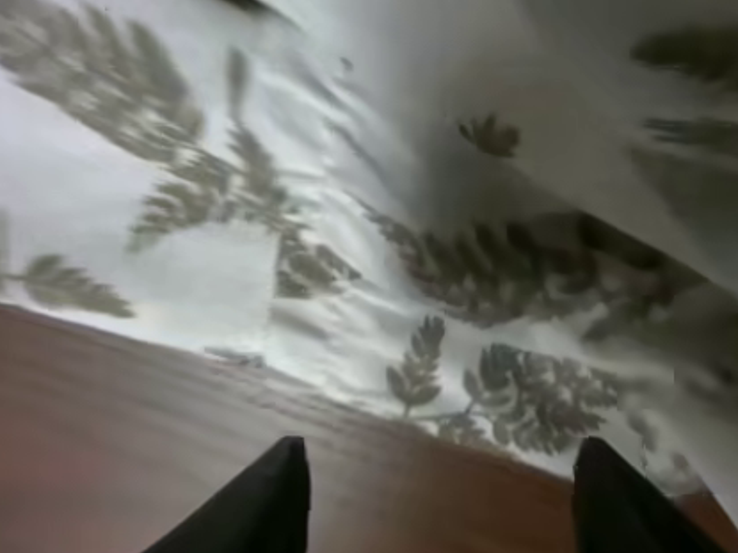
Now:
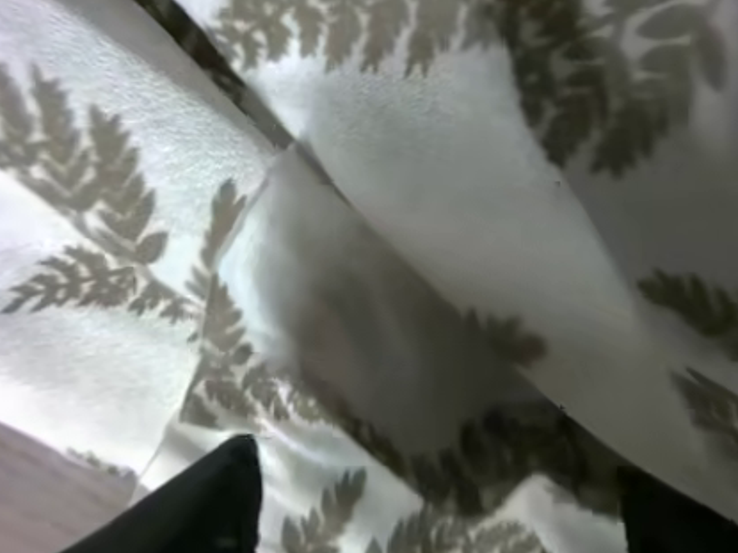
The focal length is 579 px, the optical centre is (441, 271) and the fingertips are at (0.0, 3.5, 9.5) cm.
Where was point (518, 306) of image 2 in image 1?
[486, 102]
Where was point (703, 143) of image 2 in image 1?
out of view
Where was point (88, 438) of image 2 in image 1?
[215, 334]
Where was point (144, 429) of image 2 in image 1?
[253, 316]
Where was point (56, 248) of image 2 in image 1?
[148, 188]
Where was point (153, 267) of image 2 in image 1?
[226, 186]
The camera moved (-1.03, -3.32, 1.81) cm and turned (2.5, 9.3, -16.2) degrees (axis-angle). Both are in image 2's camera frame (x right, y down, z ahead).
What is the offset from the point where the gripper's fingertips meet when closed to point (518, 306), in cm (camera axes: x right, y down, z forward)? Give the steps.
In image 1: (486, 102)
Lens distortion: small
Without the rotation = (486, 102) rotated by (-2.5, -9.3, 16.2) degrees = (434, 135)
Parallax in y = 135 - 306 = -171 px
Pixels from centre = 135 - 271 = -136 px
Depth = (focal length × move down - pixels from centre × move ahead) / parallax = (579 × (-3.32) - (-136) × 1.81) / (-171) = (-1922.28 - (-246.16)) / (-171) = -1676.12 / (-171) = 9.8 cm
Right of the camera = (x - centre x) × depth / focal length = (518 - 441) × 9.8 / 579 = 1.3 cm
Down from the camera = (y - centre y) × depth / focal length = (306 - 271) × 9.8 / 579 = 0.6 cm
Offset = (right, down, depth) - fingertips = (1.3, 0.6, 9.8) - (0.0, 3.5, 9.5) = (1.3, -2.9, 0.3) cm
Between the fingers? no
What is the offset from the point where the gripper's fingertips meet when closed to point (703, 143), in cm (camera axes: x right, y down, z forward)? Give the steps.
In image 1: out of view, so can't triangulate
Depth by eye ≈ 10.2 cm
Right of the camera = (x - centre x) × depth / focal length = (703 - 441) × 10.2 / 579 = 4.6 cm
Down from the camera = (y - centre y) × depth / focal length = (143 - 271) × 10.2 / 579 = -2.3 cm
Offset = (right, down, depth) - fingertips = (4.6, -2.3, 10.2) - (0.0, 3.5, 9.5) = (4.6, -5.8, 0.7) cm
Between the fingers? no
